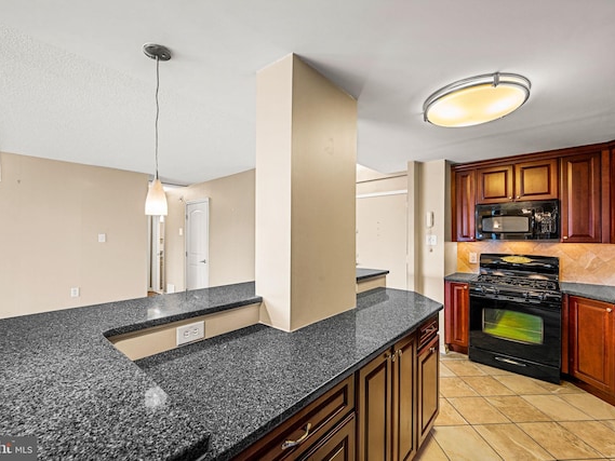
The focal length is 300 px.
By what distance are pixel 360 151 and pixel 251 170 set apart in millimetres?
2073

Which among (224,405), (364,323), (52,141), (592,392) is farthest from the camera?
(52,141)

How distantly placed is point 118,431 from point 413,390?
158 cm

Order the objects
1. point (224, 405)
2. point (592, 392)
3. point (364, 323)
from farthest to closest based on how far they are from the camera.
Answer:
point (592, 392) > point (364, 323) > point (224, 405)

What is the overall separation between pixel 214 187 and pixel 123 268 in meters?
1.96

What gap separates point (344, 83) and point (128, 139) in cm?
248

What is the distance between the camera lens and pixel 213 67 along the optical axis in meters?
1.59

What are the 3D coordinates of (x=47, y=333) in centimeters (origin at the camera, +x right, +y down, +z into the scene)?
(-98, 39, 112)

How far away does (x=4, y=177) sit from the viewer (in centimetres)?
363

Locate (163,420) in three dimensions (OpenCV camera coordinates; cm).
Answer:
(-30, 40, 63)

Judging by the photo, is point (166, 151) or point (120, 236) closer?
point (166, 151)

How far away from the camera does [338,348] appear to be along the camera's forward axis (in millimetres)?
1278

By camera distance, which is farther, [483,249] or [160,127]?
[483,249]

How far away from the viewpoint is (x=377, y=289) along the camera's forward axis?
2.55m

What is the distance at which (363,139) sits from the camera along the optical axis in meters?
2.79

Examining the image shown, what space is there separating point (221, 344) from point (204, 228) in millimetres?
4547

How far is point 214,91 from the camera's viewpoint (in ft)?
6.10

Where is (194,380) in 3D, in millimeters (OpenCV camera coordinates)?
(-381, 505, 1001)

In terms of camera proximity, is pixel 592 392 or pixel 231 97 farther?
pixel 592 392

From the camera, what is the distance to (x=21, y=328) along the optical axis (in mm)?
1160

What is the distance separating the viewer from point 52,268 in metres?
3.95

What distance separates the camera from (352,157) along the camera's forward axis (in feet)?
6.30

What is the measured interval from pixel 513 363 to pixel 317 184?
284 cm
